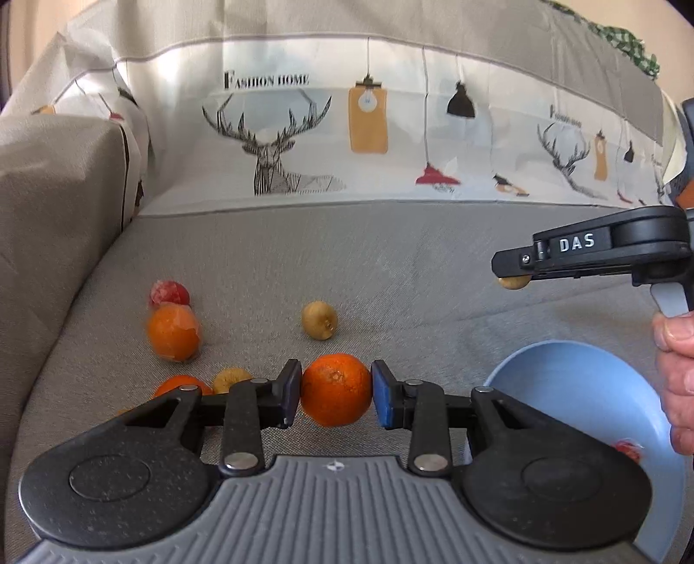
Prompt: Scanning the image like a line of Arabic text, which would you come to first, the red fruit at column 165, row 290 or the small brown fruit at column 319, row 316?
Options: the red fruit | the small brown fruit
Response: the small brown fruit

Prompt: To set a block down between the red fruit at column 165, row 290 and the small brown fruit at column 319, row 316 in the image, which side of the small brown fruit at column 319, row 316 should it go on, right or left?
Options: left | right
Response: left

